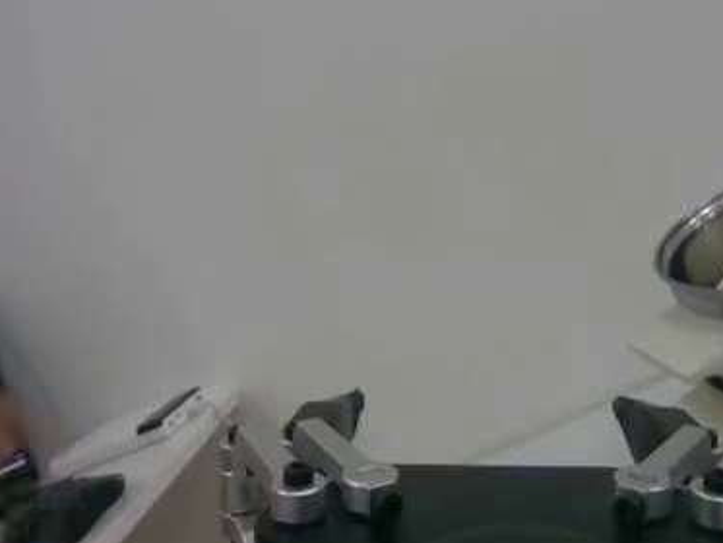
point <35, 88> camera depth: 75.6 cm
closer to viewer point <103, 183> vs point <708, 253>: point <708, 253>
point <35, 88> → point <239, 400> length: 41.2 cm
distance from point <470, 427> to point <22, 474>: 52.2 cm
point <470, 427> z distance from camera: 74.7 cm
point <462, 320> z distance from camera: 72.0 cm
